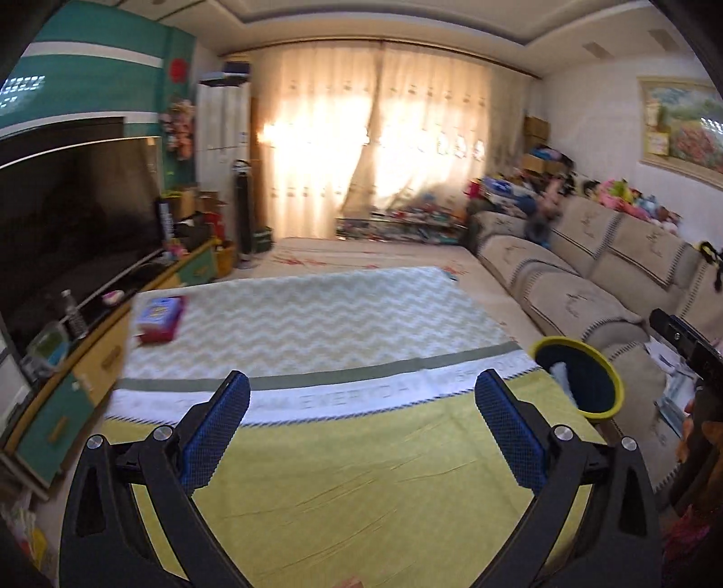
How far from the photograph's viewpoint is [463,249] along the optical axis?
8.255 ft

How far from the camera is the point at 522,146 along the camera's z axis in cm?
235.6

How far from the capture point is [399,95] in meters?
2.237

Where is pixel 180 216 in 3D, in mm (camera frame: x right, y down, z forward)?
(-1297, -598, 1664)

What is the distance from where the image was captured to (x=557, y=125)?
1.916 m

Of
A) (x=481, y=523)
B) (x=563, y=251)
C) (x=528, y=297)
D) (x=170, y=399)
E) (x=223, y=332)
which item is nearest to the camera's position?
(x=481, y=523)

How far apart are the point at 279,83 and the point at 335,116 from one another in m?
0.725

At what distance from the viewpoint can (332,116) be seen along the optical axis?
2356 millimetres

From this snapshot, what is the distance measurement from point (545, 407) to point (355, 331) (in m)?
0.294

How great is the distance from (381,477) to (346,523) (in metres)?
0.056

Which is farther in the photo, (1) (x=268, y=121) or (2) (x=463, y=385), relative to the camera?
(1) (x=268, y=121)

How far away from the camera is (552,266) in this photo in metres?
1.486

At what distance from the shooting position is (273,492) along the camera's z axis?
0.630ft

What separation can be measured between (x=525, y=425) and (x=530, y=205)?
102.20 inches

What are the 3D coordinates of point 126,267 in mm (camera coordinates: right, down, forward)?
(-1475, -200, 1302)

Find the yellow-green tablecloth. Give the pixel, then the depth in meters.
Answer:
[361,475], 0.216 meters

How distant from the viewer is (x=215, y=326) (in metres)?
0.394

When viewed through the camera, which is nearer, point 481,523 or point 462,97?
point 481,523
